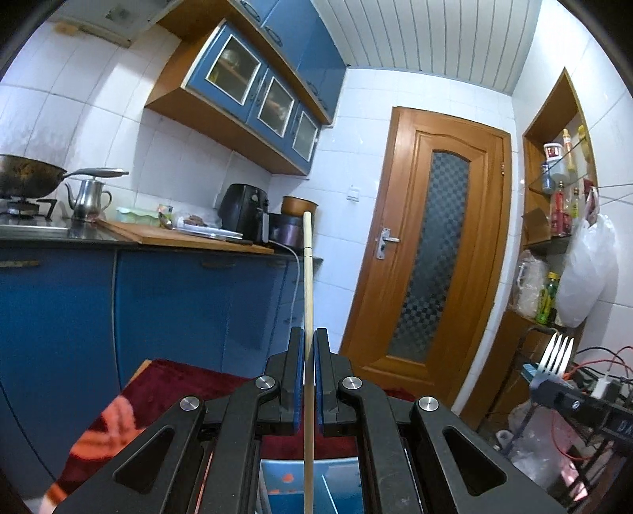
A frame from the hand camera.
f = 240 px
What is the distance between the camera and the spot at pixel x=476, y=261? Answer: 3.9ft
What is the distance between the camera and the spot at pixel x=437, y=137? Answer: 4.0ft
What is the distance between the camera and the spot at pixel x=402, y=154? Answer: 4.2ft
